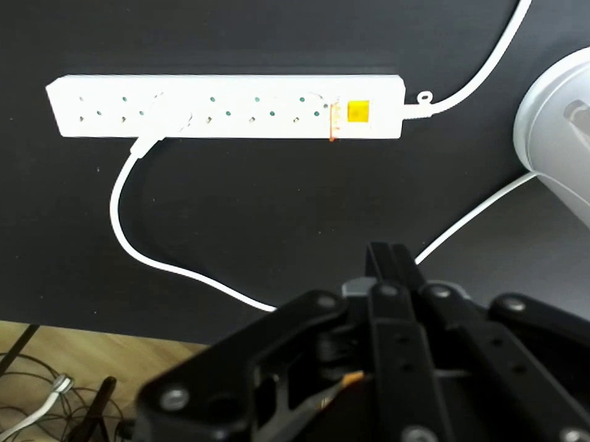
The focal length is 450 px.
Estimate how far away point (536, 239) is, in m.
0.52
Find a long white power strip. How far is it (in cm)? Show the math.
Location: (233, 106)
Endpoints: (51, 106), (402, 106)
Apparent span = 402 - 51 = 351 px
Actual span: about 32.5 cm
Depth = focal length * actual span / apparent span = 450 * 32.5 / 351 = 41.7 cm
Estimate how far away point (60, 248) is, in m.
0.55
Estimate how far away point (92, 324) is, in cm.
62.0
